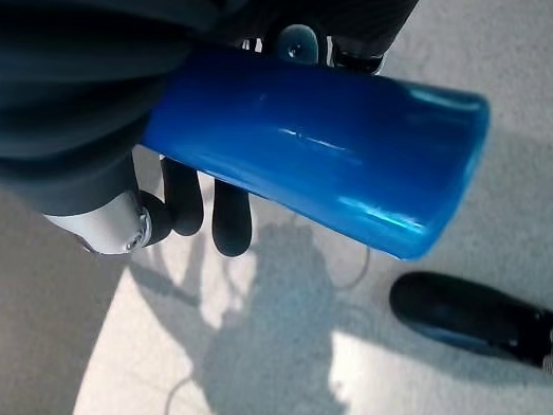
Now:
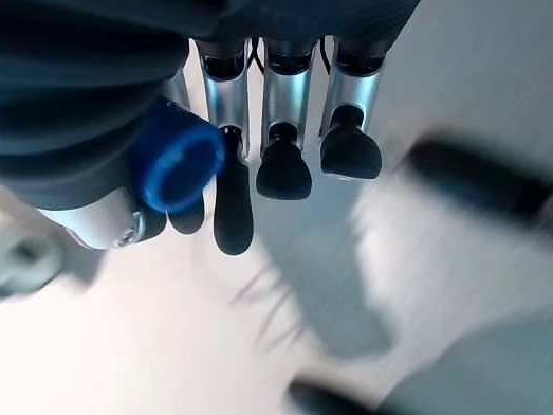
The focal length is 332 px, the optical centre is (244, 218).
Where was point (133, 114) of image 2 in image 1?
on the gripper
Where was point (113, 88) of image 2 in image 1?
on the gripper
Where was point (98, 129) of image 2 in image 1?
on the gripper
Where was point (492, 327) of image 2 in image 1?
out of view
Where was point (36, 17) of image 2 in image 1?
on the gripper
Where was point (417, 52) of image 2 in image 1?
hidden
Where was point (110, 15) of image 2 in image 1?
on the gripper
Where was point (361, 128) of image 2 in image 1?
on the gripper
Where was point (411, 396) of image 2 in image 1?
out of view
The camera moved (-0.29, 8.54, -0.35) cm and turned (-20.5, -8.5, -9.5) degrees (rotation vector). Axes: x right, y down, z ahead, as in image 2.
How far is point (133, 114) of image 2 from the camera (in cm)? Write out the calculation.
Match in image 1: it moves with the camera, so can't triangulate
Depth by eye ≈ 6.1 cm
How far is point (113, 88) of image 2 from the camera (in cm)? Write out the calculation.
Match in image 1: it moves with the camera, so can't triangulate
Depth by eye ≈ 5.5 cm
